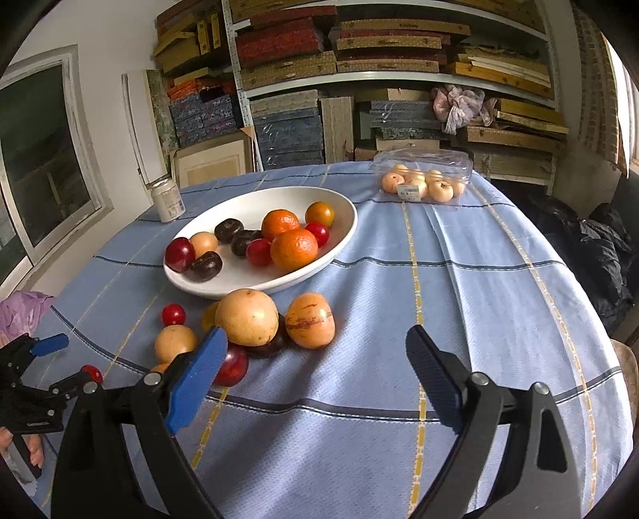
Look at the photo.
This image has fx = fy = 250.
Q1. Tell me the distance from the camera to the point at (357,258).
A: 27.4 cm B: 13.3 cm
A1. A

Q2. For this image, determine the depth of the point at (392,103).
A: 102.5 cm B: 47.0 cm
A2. A

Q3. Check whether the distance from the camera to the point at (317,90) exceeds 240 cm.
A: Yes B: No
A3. B

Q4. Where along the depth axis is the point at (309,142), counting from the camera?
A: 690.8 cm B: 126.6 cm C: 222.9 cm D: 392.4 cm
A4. B

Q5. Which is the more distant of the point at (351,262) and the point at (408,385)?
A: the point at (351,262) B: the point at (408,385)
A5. A

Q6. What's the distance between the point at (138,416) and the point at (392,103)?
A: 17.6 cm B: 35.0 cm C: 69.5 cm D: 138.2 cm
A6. D

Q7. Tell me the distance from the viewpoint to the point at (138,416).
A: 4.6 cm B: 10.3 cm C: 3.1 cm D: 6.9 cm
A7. A

